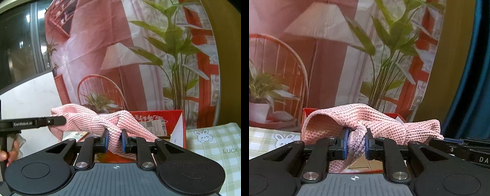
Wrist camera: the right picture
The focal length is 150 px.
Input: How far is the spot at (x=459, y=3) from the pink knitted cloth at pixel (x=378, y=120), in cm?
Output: 79.3 centimeters.
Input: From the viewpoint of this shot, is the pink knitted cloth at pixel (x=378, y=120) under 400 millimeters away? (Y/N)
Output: Y.
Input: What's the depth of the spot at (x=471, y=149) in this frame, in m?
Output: 0.174 meters.
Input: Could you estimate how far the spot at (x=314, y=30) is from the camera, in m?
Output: 0.428 meters.
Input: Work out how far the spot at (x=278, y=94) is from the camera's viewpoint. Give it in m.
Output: 0.470 meters.
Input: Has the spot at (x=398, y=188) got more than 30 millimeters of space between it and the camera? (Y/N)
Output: Y.
